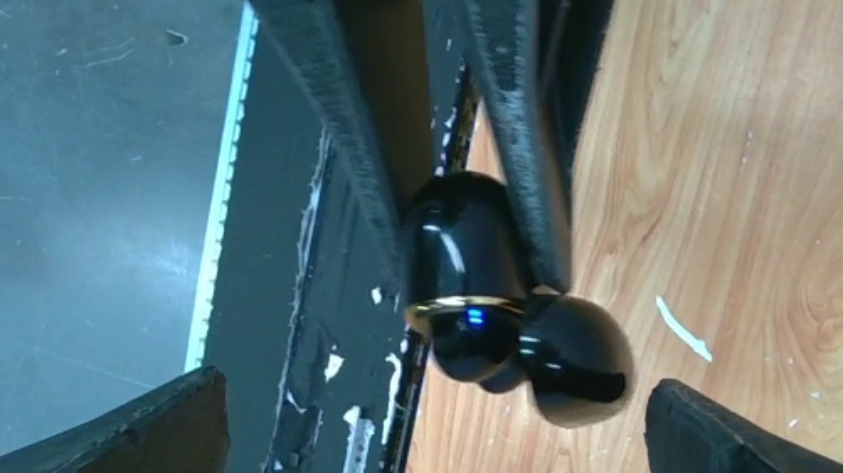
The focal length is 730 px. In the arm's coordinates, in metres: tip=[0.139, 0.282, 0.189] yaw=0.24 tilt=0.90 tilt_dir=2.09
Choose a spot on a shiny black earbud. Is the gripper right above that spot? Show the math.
Shiny black earbud: pixel (514, 335)
Where the gripper would land: (587, 331)
Error right in the picture ~ 0.022 m, ignoring height (the point only appears left of the landing spot because of the viewpoint)
Error up in the picture ~ 0.013 m
Picture right, in the arm's axes = (cos(yaw), sin(yaw)) = (cos(0.24), sin(0.24)) = (0.971, 0.238)
Picture up, in the arm's axes = (-sin(yaw), cos(yaw)) = (-0.238, 0.971)
Move = error right * picture right + error up * picture up = 0.022 * (0.971, 0.238) + 0.013 * (-0.238, 0.971) = (0.018, 0.018) m
Target = tip + move = (0.139, 0.282) + (0.018, 0.018) = (0.157, 0.300) m
Length of the move = sqrt(0.018**2 + 0.018**2) = 0.025 m
Lined up (within 0.02 m)? 0.025 >= 0.02, so no
